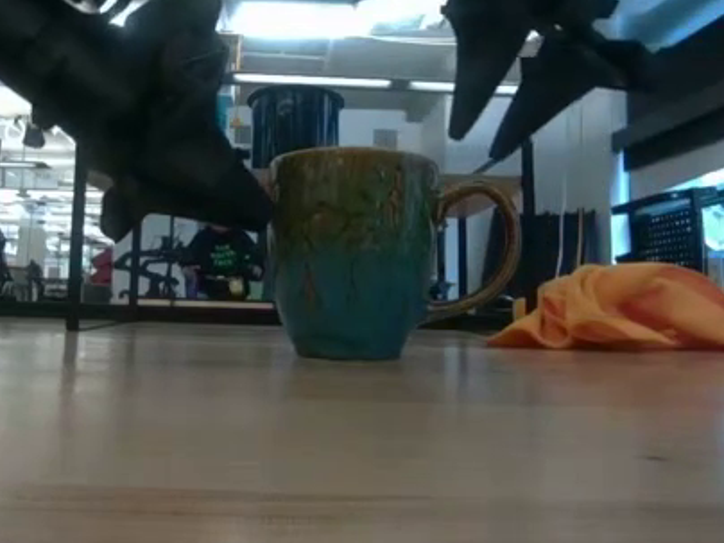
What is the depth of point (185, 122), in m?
0.310
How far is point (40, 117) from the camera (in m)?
0.336
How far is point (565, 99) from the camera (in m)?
0.348
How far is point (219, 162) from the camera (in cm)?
32.5
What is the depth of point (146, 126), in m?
0.325
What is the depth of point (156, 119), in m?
0.303
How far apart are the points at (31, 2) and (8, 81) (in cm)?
4.5
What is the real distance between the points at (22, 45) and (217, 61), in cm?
11.4
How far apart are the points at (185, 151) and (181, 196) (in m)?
0.030
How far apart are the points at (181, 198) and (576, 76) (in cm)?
23.9
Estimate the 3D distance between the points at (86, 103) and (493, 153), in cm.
24.6
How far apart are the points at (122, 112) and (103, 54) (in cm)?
3.6
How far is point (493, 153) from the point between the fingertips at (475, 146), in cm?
1.5
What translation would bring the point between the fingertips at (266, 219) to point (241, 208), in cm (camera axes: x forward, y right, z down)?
-1.1, -1.4, -0.6
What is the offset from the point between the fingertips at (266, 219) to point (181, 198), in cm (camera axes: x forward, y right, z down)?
-0.2, -4.8, -1.2
